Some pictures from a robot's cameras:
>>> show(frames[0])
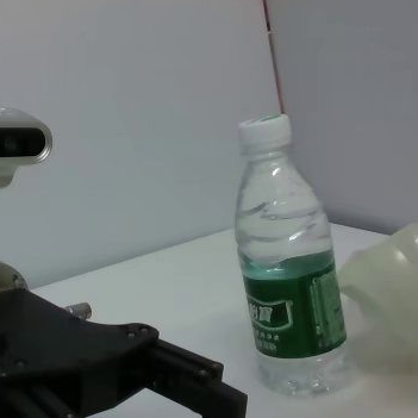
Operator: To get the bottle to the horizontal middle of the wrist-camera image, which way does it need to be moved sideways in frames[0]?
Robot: left
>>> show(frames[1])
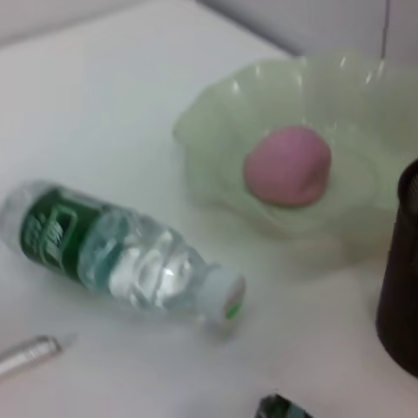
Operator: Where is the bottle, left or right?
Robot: left
